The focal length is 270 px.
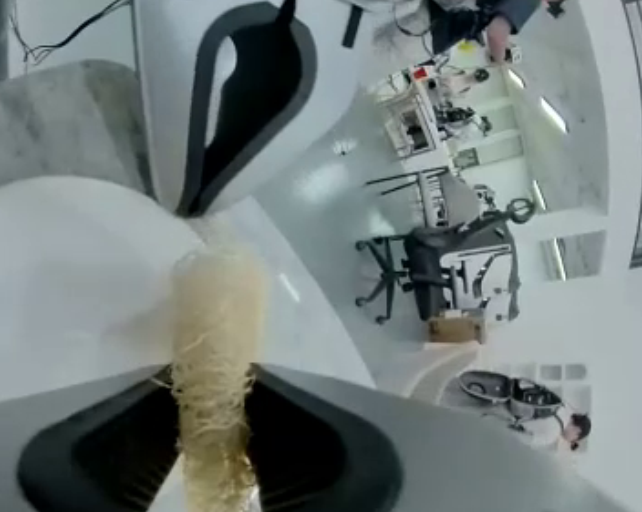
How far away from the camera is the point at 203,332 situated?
0.09m

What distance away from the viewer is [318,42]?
86 mm

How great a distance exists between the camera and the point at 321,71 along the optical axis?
95 mm

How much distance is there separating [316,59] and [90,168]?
0.12m

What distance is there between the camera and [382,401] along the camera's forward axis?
7.8cm

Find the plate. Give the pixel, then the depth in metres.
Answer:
[10,299], 0.059 metres

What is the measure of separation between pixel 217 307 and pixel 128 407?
44 millimetres

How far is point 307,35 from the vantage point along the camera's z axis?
0.08 m

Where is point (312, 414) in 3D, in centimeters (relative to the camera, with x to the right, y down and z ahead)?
(0.0, 4.1, 7.1)

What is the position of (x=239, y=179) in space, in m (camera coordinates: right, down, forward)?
(-0.033, -0.032, 0.109)

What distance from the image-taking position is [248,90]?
0.09 m

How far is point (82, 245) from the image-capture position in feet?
0.28

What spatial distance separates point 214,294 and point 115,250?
54 mm

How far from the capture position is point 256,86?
0.09 metres
